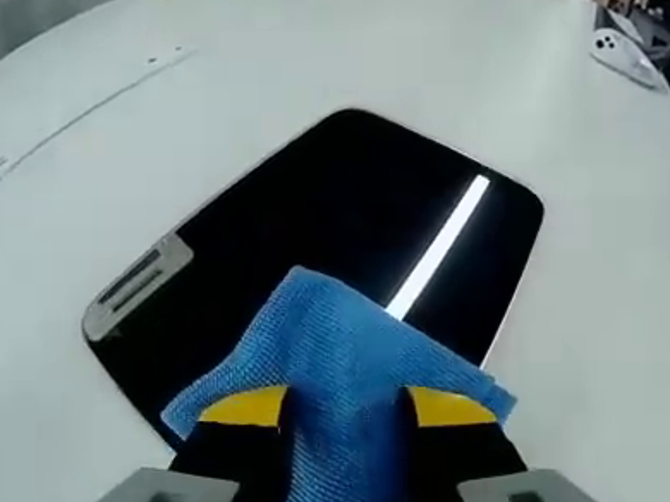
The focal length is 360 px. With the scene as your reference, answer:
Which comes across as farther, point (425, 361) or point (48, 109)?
point (48, 109)

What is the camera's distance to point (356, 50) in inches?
12.89

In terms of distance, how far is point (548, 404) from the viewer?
13.3 centimetres

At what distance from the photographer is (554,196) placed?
0.688ft

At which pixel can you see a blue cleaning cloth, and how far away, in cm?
(342, 403), 11.5 cm

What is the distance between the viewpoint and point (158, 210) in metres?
0.19

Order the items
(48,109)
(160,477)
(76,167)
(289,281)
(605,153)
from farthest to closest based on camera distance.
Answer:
(48,109)
(605,153)
(76,167)
(289,281)
(160,477)

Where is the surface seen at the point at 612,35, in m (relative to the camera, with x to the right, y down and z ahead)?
(0.443, -0.334, 0.372)

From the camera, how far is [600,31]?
1.273 ft

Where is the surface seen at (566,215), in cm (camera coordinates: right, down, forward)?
(14.9, -2.1, 20.0)

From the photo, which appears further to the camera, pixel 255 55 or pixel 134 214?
pixel 255 55

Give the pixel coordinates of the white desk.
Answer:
(7, 325)

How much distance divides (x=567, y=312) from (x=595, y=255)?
2.05 inches

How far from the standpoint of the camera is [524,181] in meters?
0.22

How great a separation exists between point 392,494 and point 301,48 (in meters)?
0.37

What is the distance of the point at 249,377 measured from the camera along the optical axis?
0.391 feet

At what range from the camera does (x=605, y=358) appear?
0.469 feet

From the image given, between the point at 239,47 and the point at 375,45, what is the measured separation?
145 mm

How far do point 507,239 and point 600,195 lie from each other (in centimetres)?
11.3

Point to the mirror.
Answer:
(334, 222)
